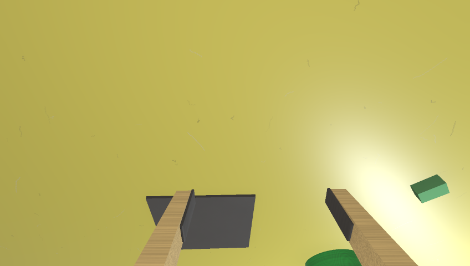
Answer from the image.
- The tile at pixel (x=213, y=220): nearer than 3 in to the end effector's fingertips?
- no
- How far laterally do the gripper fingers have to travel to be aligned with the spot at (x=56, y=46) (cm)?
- left 11.3 cm
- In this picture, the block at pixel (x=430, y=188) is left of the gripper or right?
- right
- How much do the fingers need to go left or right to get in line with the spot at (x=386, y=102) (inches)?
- right 3.7 in
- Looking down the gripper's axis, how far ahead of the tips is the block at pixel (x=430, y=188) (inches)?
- 3.1 in
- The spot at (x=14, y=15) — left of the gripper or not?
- yes
